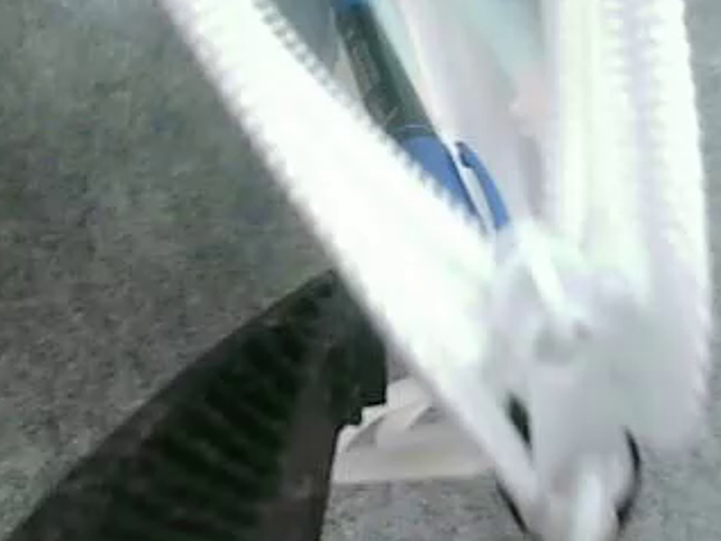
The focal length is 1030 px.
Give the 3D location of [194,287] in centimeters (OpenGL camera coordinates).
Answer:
(-4.4, -0.4, -28.4)

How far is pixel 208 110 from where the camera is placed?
28.1cm

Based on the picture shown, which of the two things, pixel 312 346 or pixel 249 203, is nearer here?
pixel 312 346

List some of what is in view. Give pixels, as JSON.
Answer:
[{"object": "blue pen", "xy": [415, 144]}]

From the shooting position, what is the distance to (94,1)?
271 millimetres

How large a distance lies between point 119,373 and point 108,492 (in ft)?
0.615

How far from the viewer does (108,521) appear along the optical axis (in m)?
0.096

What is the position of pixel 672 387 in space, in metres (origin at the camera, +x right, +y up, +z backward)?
(0.033, -0.013, -0.110)

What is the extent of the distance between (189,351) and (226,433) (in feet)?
0.596

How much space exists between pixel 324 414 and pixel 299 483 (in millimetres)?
12

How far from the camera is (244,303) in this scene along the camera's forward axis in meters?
0.288

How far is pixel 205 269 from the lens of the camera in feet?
0.933

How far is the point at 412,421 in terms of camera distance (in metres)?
0.145

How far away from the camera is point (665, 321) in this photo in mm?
109

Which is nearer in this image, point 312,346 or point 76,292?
point 312,346

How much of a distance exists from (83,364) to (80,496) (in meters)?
0.186

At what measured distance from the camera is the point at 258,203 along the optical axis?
28.7 cm
